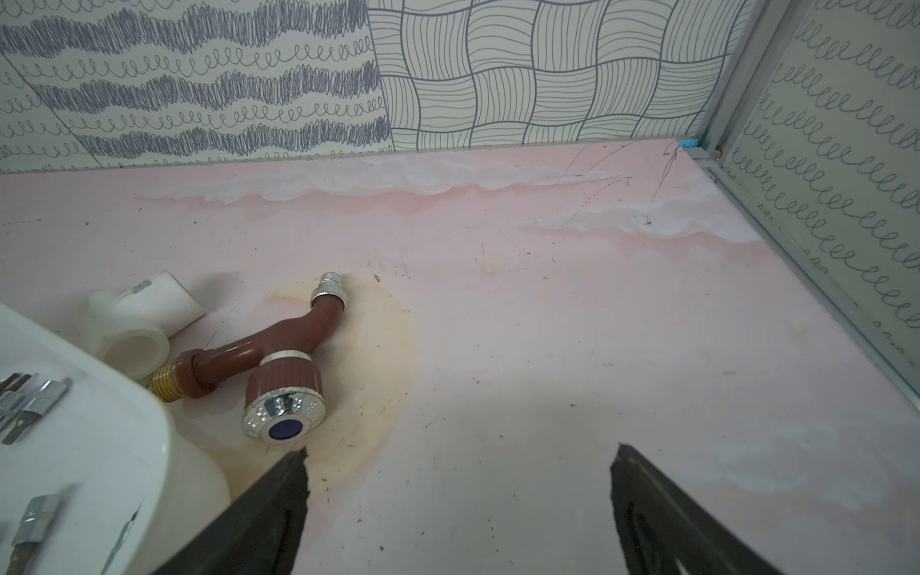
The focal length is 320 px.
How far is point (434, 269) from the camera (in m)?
0.259
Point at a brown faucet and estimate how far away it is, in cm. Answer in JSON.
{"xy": [285, 408], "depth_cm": 15.9}
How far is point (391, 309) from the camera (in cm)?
23.6
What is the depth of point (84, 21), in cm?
33.2
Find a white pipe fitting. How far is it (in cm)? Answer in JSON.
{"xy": [129, 322], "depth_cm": 19.8}
